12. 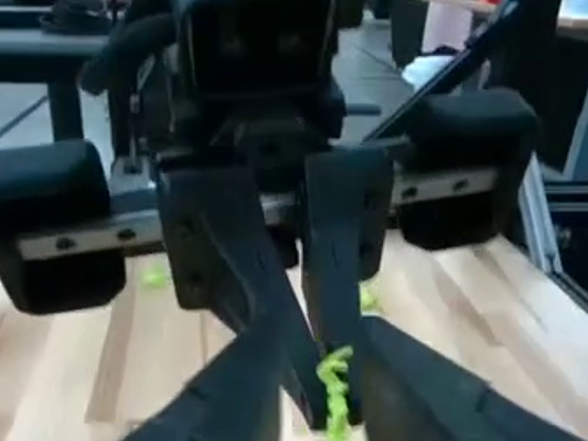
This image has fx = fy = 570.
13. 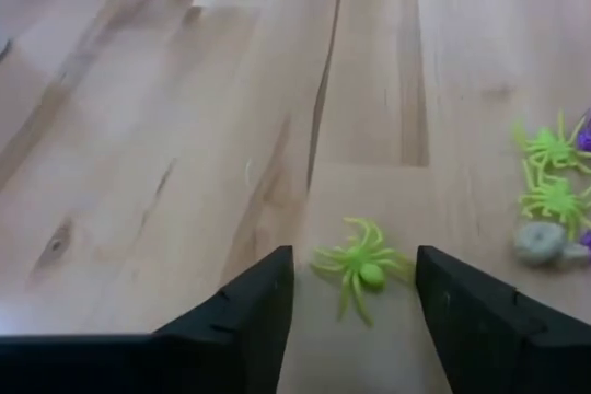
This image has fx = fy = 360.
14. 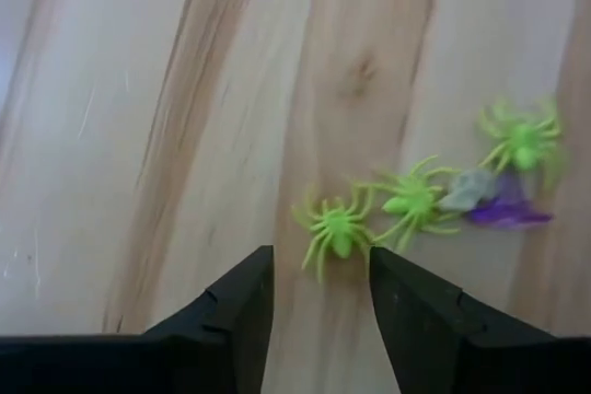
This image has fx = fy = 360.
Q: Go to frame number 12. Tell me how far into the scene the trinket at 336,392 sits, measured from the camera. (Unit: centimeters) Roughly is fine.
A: 14
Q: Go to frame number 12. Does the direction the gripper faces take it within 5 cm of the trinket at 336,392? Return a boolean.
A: true
